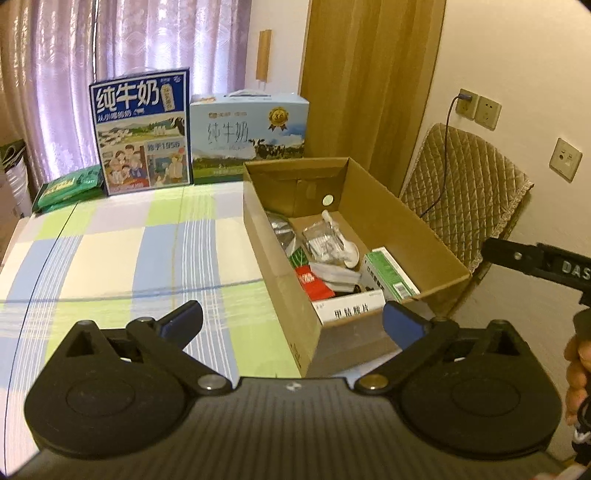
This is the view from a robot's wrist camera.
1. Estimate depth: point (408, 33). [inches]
around 25.7 inches
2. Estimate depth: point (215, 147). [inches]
around 23.1 inches
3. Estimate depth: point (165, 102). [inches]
around 19.0 inches
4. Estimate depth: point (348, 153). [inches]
around 34.7 inches
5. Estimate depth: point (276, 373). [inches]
around 12.1 inches
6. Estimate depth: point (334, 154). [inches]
around 34.2 inches
